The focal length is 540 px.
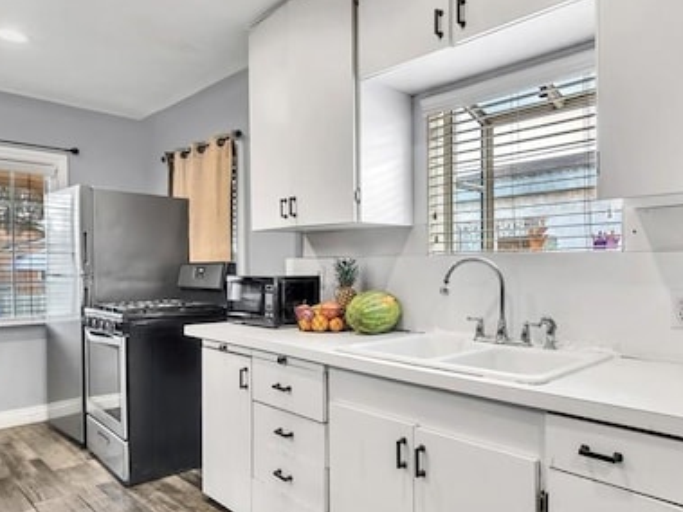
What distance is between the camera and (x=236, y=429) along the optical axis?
2.41 m

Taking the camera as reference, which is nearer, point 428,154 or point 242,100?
point 428,154

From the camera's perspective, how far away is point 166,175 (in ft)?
14.6

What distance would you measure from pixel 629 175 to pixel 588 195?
19.2 inches

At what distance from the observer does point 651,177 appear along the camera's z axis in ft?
4.33

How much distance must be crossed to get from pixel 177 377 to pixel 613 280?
7.78 feet

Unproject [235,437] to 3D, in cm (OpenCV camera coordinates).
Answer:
(-46, 81, 243)

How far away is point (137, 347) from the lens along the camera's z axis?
298cm

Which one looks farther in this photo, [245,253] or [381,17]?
[245,253]

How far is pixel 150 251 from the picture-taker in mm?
3799

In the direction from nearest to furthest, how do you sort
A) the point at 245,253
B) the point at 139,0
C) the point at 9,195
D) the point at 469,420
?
1. the point at 469,420
2. the point at 139,0
3. the point at 245,253
4. the point at 9,195

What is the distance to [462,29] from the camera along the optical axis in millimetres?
1831

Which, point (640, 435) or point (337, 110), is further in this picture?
point (337, 110)

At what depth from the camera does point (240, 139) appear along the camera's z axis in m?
3.58

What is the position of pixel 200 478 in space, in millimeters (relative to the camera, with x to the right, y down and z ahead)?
(-753, 1225, 3017)

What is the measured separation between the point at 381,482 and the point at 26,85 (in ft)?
12.4

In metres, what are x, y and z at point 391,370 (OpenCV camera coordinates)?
(0.16, 0.35, 1.62)

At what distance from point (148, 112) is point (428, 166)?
3.02 meters

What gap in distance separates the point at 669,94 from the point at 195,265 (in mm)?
3123

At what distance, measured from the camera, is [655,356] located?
1.56 m

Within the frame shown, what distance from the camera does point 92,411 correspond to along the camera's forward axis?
136 inches

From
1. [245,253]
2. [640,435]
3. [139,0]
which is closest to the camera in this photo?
[640,435]

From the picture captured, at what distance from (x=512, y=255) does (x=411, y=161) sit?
71cm
